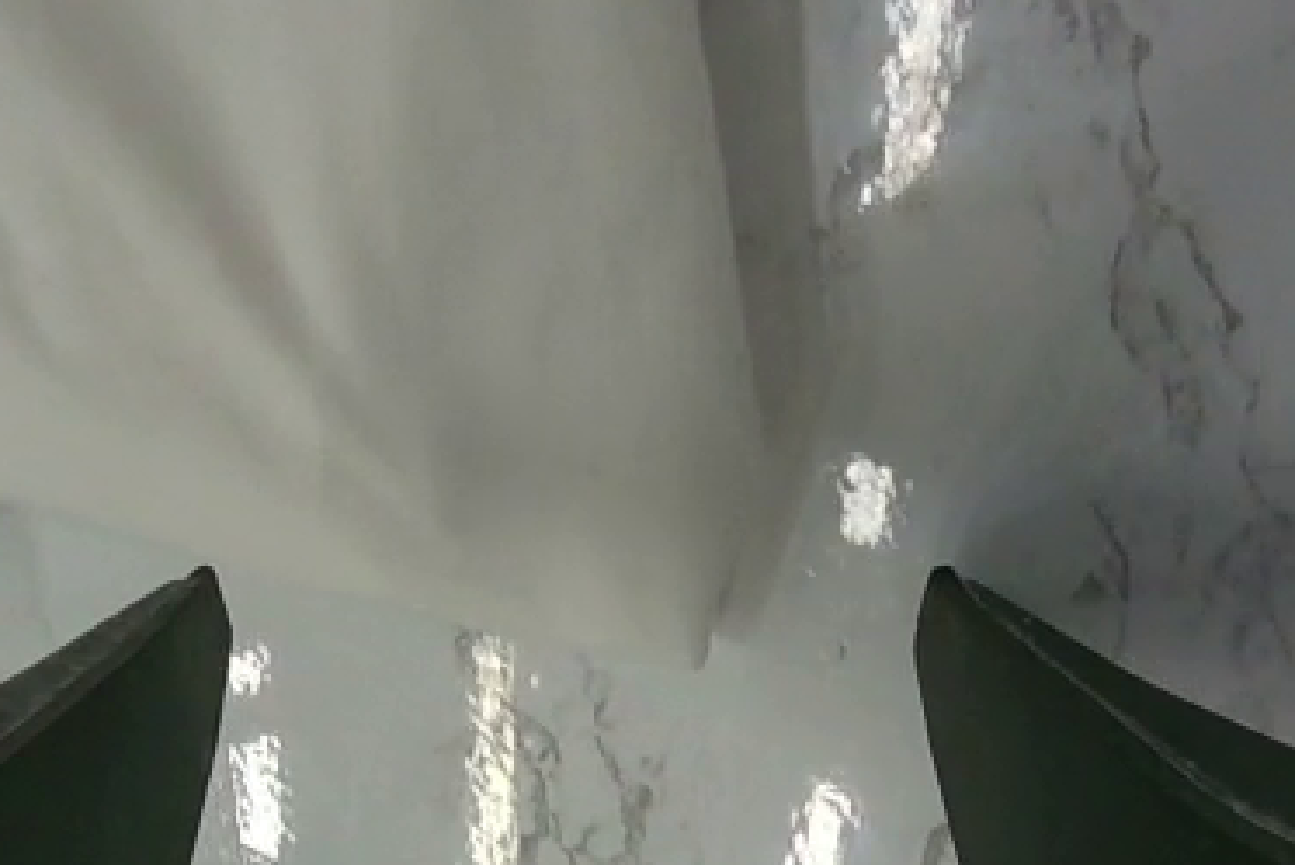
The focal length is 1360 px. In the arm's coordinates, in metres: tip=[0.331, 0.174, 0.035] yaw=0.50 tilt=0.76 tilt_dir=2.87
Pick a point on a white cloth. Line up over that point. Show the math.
White cloth: at (164, 50)
Where the gripper would land: (678, 538)
Offset right in the image ≈ -0.080 m
Offset up in the image ≈ 0.055 m
Image right, in the arm's axes = (cos(yaw), sin(yaw)) = (cos(0.50), sin(0.50)) = (0.878, 0.479)
Image up, in the arm's axes = (-sin(yaw), cos(yaw)) = (-0.479, 0.878)
Move = offset right * image right + offset up * image up = -0.080 * (0.878, 0.479) + 0.055 * (-0.479, 0.878) = (-0.097, 0.010) m
Goal = tip + move = (0.331, 0.174) + (-0.097, 0.010) = (0.234, 0.184) m
Length of the move = sqrt((-0.097)^2 + 0.010^2) = 0.098 m
Lined up to begin with (within 0.02 m)? 0.098 >= 0.02, so no
